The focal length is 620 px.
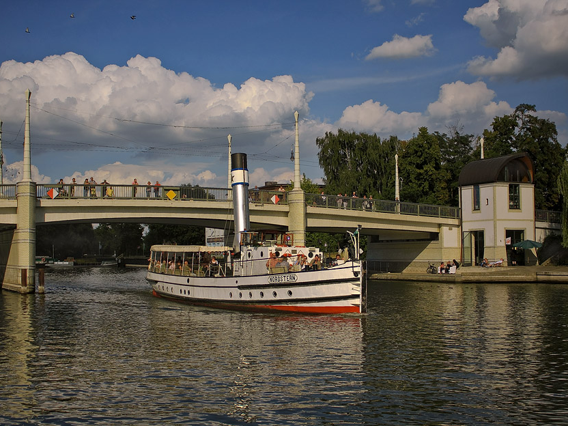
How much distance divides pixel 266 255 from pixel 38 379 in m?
18.5

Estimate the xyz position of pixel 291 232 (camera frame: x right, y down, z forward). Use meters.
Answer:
(0.69, 1.72, 54.97)

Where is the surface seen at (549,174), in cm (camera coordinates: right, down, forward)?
(3269, -475, 7700)

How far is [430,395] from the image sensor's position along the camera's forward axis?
16859 millimetres

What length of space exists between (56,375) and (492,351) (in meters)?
15.3

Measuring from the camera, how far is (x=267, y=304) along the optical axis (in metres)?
34.7

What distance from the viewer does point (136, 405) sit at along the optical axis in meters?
16.0

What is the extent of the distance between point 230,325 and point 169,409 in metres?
15.0

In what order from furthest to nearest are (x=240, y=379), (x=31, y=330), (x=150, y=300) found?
(x=150, y=300)
(x=31, y=330)
(x=240, y=379)

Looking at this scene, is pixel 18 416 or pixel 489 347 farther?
pixel 489 347

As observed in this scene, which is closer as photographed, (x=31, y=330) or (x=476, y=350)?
(x=476, y=350)

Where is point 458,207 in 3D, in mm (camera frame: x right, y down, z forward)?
(19383, -642, 69388)

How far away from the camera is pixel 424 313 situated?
35.6 m

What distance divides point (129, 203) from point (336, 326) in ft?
81.4

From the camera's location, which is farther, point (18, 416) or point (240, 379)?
point (240, 379)

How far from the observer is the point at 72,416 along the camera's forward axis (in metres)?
15.2

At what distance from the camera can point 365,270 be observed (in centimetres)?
3258

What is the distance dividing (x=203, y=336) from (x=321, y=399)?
1123 cm

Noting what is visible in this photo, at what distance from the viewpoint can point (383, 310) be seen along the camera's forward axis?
36960 millimetres

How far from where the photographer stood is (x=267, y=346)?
24498 millimetres

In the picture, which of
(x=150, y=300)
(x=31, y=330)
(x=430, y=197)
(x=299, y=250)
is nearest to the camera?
(x=31, y=330)

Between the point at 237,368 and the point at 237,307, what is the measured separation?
1630 cm

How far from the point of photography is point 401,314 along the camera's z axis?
35.1 metres
